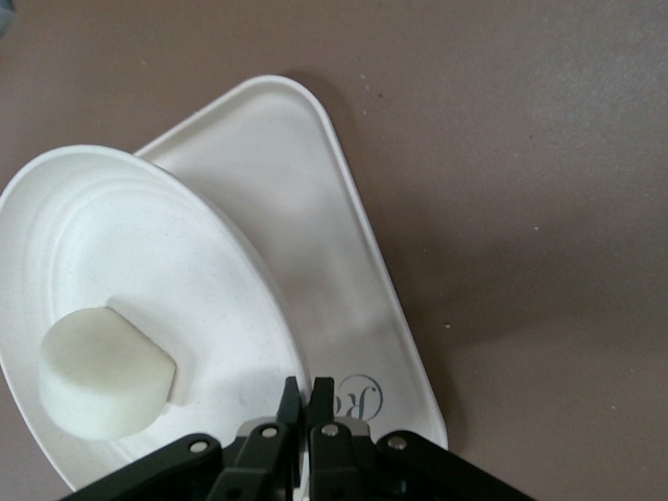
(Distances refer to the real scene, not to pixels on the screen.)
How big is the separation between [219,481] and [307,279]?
128 mm

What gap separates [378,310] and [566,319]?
83 millimetres

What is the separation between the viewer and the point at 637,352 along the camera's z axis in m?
0.164

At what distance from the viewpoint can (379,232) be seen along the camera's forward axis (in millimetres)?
196

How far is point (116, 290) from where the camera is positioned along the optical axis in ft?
0.620

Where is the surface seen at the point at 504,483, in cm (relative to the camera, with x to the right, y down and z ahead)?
(3.9, 5.4, 9.3)

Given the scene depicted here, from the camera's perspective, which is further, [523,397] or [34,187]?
[523,397]

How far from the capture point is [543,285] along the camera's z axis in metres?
0.172

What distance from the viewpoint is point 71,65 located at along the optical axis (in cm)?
25.1

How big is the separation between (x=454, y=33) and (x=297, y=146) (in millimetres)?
84

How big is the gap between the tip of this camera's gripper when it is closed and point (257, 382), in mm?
26

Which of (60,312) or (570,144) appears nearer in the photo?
(570,144)

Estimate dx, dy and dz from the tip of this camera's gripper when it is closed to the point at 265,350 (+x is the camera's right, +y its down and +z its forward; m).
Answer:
(-0.019, -0.018, 0.007)

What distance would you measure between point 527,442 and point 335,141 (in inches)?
6.57

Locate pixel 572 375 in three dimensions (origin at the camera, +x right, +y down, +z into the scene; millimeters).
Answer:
(103, 54, 175)

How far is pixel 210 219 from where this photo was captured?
0.149 metres

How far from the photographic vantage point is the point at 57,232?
0.183 meters

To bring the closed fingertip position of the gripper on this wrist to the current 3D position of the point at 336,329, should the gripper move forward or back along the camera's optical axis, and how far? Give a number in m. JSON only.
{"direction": "forward", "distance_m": 0.046}

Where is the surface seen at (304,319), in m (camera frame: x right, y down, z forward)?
(-0.017, 0.036, 0.216)

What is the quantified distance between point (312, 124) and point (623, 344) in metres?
0.165

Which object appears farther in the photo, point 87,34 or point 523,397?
point 87,34

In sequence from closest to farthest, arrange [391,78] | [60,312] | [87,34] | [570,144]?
[570,144] < [391,78] < [60,312] < [87,34]

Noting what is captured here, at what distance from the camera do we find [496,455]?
0.640 feet

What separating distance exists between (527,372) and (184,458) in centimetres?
14.8

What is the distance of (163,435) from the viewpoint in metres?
0.201

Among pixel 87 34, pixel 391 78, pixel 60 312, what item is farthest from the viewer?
pixel 87 34

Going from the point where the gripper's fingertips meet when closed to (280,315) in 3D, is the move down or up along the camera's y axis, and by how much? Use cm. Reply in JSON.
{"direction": "up", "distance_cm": 3.5}
